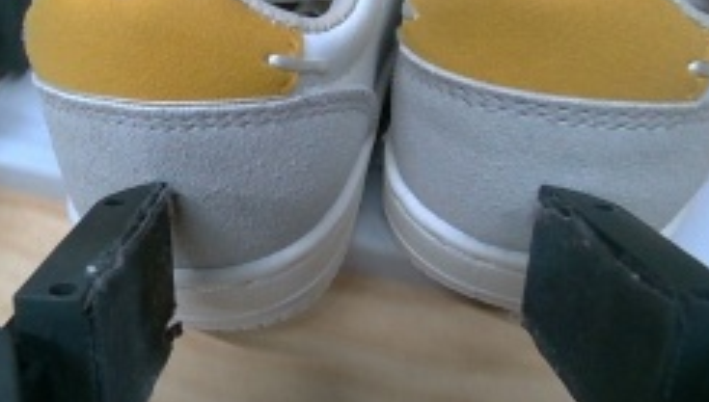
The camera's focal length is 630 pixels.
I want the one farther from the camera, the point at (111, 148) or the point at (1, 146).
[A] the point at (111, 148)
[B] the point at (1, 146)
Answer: [B] the point at (1, 146)
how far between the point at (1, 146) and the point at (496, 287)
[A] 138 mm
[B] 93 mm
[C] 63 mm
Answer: [A] 138 mm
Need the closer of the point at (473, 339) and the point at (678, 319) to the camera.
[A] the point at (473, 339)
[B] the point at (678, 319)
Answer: [B] the point at (678, 319)
